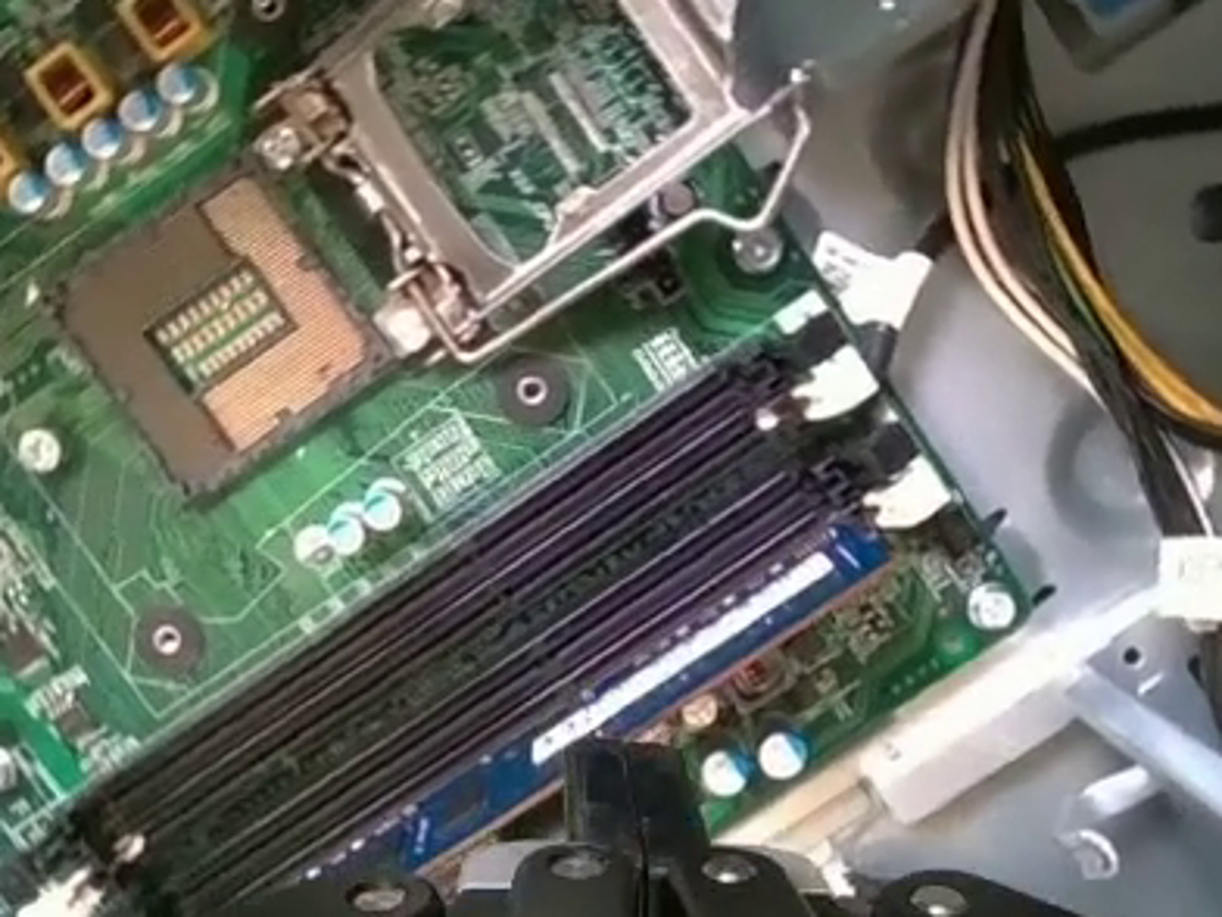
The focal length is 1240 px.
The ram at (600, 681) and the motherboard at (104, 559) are 8.6cm apart.
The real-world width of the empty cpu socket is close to 4.0cm.
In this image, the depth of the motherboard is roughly 20.8cm.
